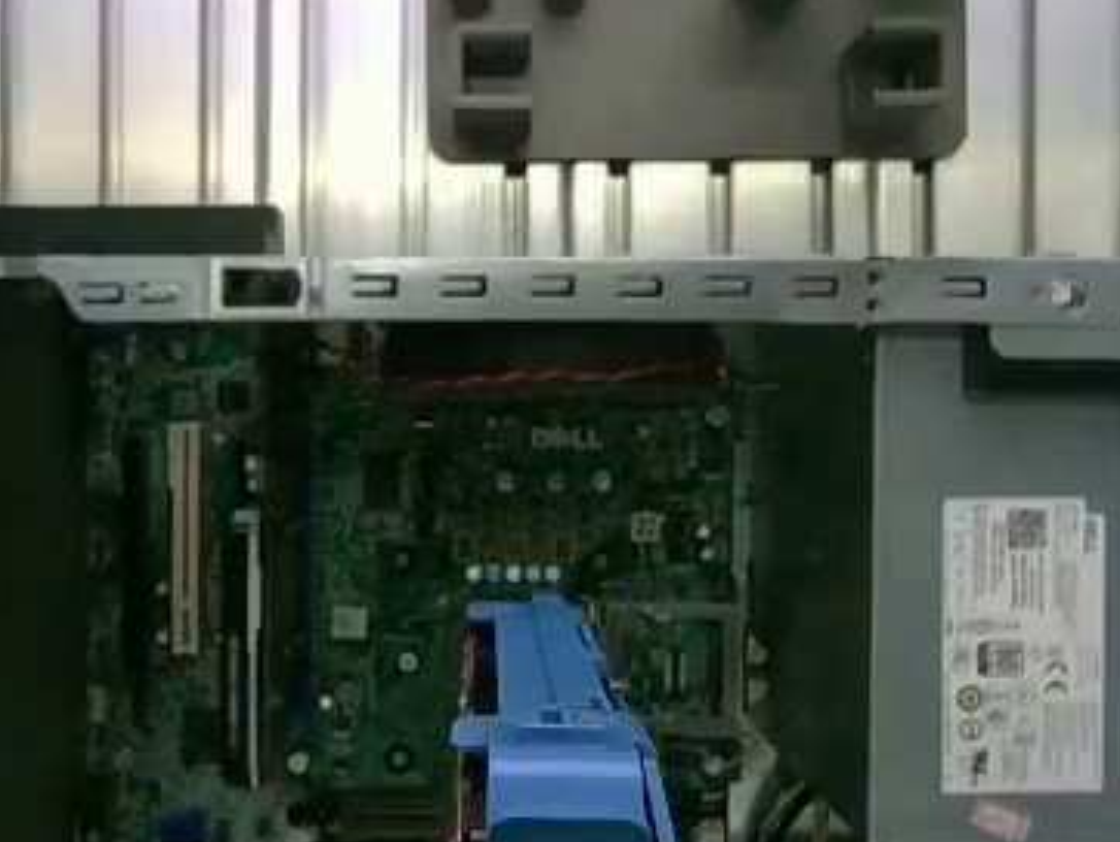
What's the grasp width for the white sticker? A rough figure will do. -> 43mm.
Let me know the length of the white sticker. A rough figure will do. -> 78mm.
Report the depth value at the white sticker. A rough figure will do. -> 322mm.
